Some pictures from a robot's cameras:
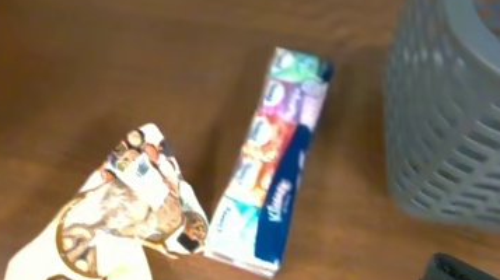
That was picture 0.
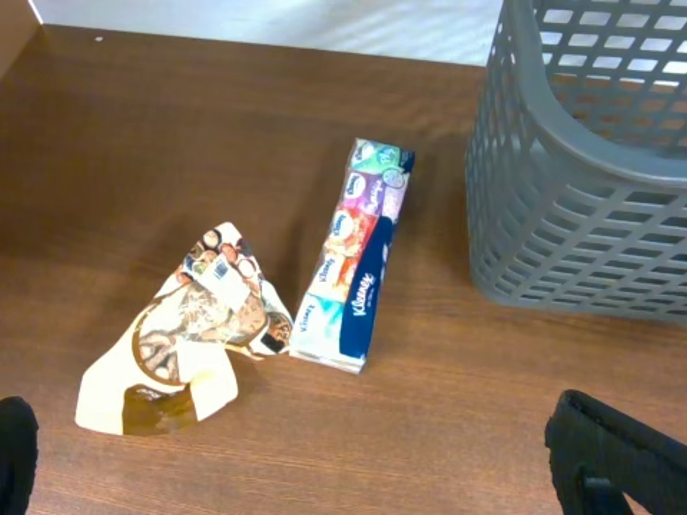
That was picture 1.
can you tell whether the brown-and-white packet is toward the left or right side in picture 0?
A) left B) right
A)
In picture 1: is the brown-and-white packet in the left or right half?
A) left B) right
A)
